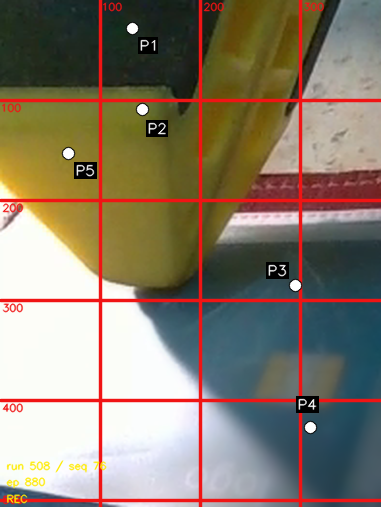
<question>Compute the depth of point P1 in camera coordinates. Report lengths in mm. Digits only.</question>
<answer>89</answer>
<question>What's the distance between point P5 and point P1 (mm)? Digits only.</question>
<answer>18</answer>
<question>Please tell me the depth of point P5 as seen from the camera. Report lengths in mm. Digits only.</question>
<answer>99</answer>
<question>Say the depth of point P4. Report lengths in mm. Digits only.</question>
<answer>95</answer>
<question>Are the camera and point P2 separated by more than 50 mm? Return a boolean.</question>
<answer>True</answer>
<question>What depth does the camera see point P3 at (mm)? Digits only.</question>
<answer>115</answer>
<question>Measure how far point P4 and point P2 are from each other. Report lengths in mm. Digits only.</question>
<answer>43</answer>
